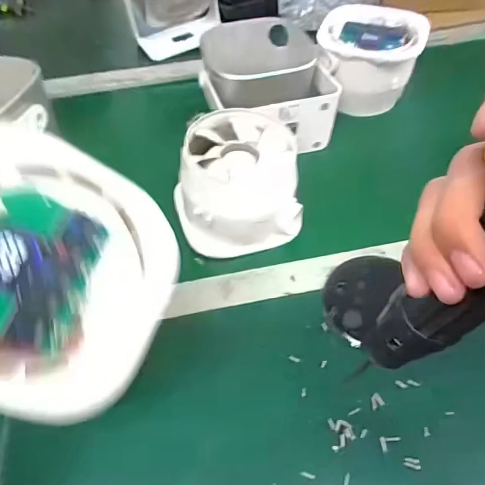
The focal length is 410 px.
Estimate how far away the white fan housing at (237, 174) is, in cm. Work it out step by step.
Opposite edges: (237, 108), (237, 257)
Physical span ≈ 16.5 cm
Span in the image = 257 - 108 = 149 px
Depth = focal length × physical span / span in the image = 410 × 16.5 / 149 = 45.4 cm
